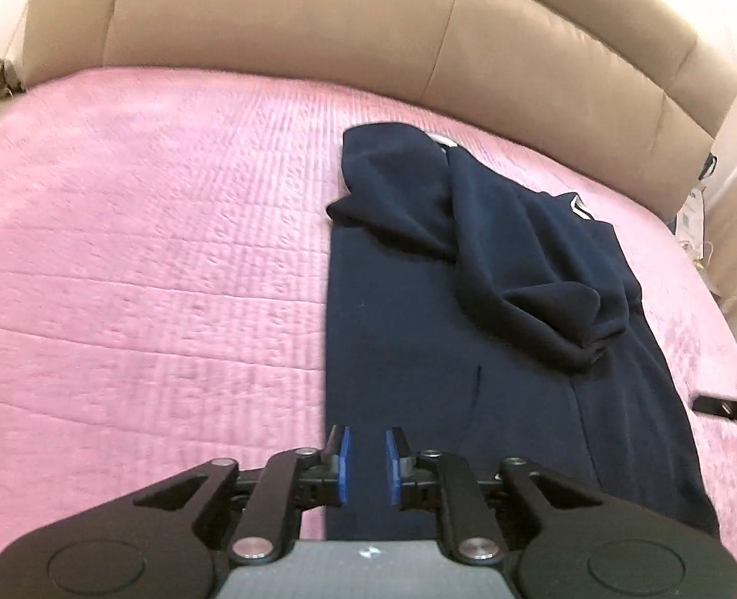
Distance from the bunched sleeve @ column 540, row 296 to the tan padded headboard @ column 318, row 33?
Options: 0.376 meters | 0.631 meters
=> 0.631 meters
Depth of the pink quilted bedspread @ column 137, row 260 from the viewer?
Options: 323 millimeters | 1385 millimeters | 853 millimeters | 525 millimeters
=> 323 millimeters
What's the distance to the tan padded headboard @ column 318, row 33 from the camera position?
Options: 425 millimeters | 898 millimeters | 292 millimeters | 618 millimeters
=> 618 millimeters
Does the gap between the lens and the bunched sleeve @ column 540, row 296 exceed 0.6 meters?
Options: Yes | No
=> No
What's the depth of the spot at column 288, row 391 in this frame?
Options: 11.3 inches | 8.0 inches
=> 11.3 inches
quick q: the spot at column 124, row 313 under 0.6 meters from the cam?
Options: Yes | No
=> Yes
